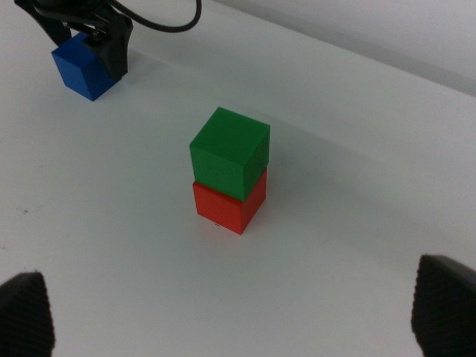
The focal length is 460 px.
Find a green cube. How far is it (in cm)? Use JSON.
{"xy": [229, 145], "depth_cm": 37.5}
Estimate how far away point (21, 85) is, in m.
0.574
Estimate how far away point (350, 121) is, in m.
0.521
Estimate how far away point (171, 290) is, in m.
0.413
